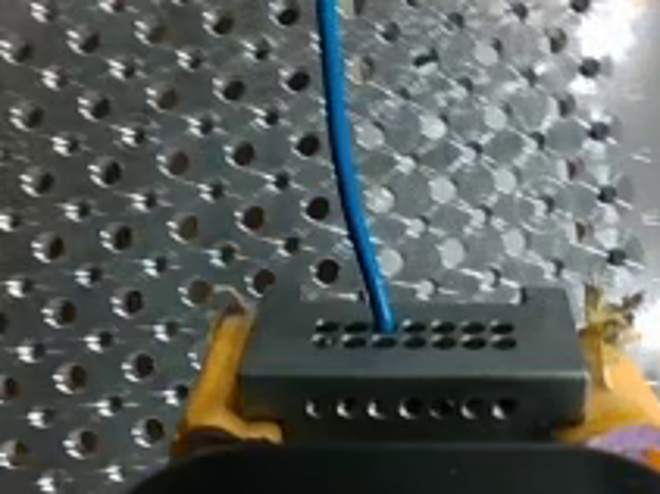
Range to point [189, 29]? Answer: From the lens, point [189, 29] is about 11.8 in away.
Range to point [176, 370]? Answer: From the lens, point [176, 370] is about 11.7 in away.
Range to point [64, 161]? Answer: From the lens, point [64, 161] is about 11.8 in away.
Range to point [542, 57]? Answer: From the lens, point [542, 57] is about 11.5 in away.
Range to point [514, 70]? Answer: From the lens, point [514, 70] is about 11.5 in away.
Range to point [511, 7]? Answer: From the lens, point [511, 7] is about 11.5 in away.
